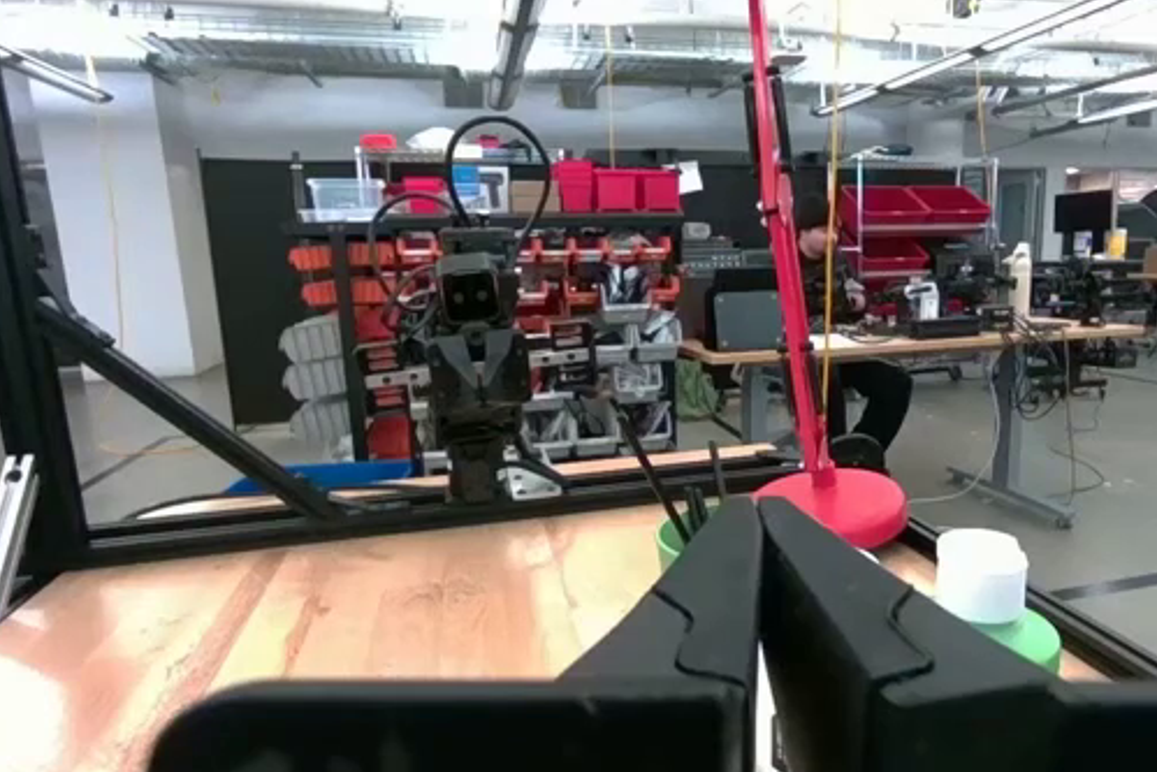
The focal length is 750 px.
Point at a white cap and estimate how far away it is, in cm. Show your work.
Pixel: (981, 557)
Endpoints: (937, 576), (1025, 576)
Size in the image = 1025 - 937 = 88 px
Actual size: about 2.6 cm
Depth = focal length * actual size / size in the image = 750 * 2.6 / 88 = 22.2 cm
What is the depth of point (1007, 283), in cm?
292.4
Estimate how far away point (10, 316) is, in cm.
59.3
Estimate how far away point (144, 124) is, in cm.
443.4
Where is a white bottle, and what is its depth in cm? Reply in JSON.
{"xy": [1016, 258], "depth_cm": 294.3}
